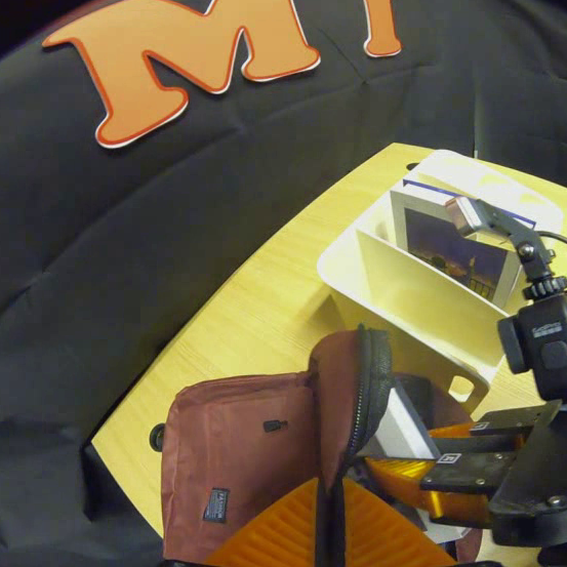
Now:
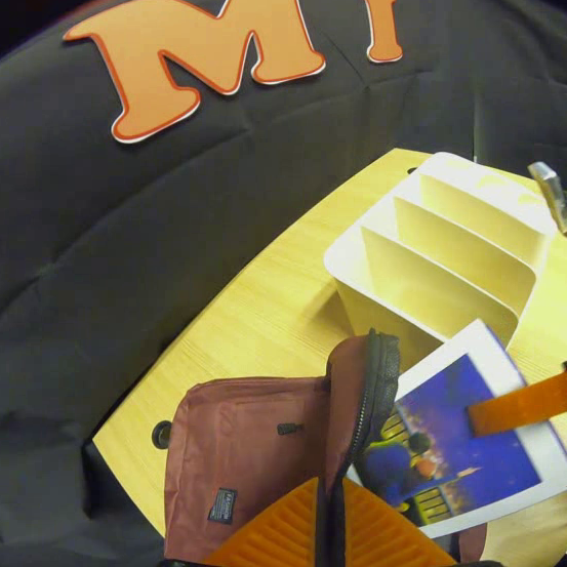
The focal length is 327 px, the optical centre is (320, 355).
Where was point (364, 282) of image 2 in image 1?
[358, 286]
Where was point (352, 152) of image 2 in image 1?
[348, 148]
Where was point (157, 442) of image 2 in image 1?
[154, 444]
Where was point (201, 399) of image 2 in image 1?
[189, 400]
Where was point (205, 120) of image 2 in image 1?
[194, 120]
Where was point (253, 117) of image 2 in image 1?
[245, 115]
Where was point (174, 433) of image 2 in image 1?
[168, 435]
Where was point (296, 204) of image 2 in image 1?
[292, 202]
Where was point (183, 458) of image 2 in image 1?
[177, 460]
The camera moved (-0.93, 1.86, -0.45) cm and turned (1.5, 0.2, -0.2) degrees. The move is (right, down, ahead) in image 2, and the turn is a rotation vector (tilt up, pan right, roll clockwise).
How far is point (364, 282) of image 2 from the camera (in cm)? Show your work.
Match in image 1: (358, 286)
Lens distortion: too large to triangulate
Depth by eye ≈ 45.1 cm
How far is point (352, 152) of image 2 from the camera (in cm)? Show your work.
Match in image 1: (348, 148)
Lens distortion: too large to triangulate
Depth by eye ≈ 63.4 cm
